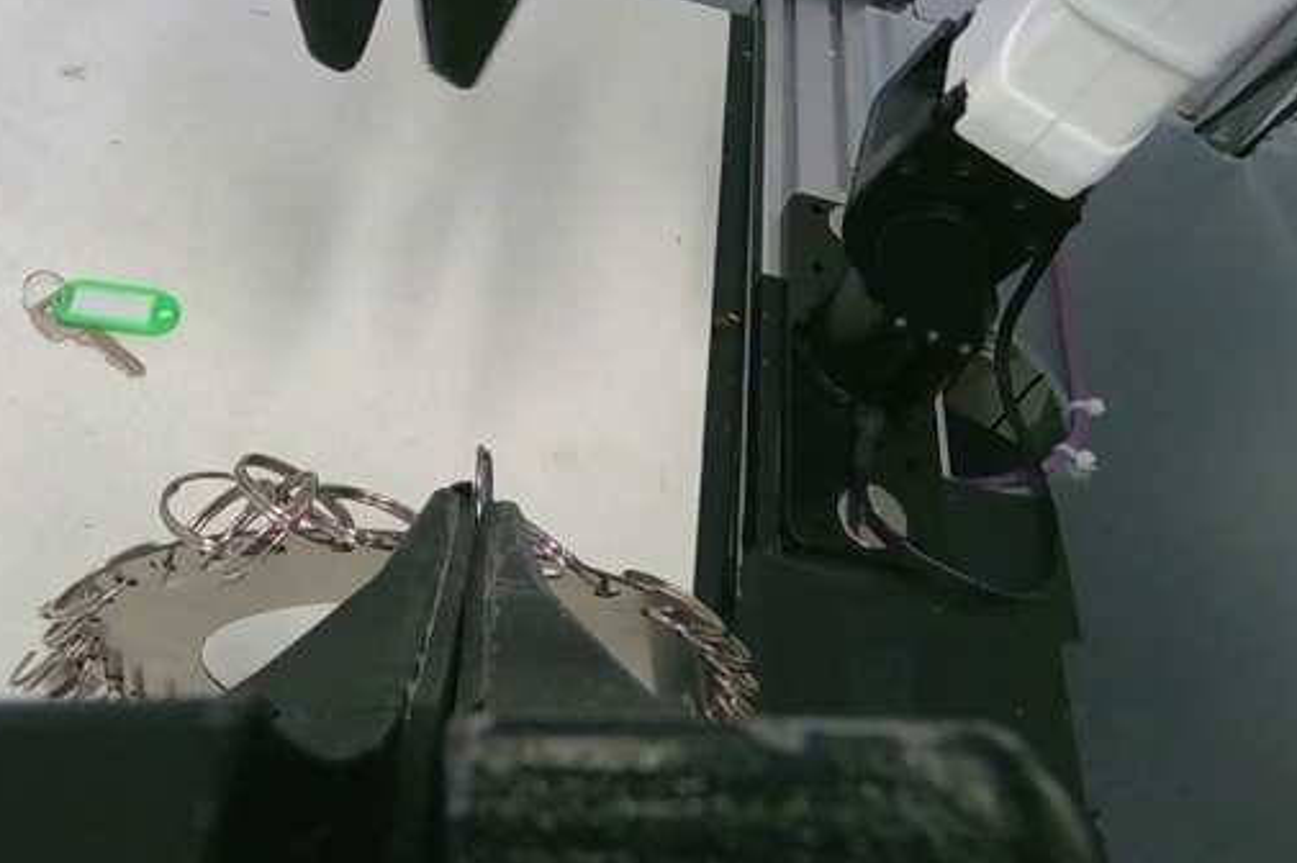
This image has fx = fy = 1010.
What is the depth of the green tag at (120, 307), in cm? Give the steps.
Real span ≈ 4.9 cm
Opposite edges: (56, 299), (181, 315)
Span in the image = sqrt((181 - 56)^2 + (315 - 299)^2) = 126 px
Distance = focal length * real span / span in the image = 1010 * 4.9 / 126 = 39.3 cm
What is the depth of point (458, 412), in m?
0.408
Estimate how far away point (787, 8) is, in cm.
61.0
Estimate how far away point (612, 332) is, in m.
0.446
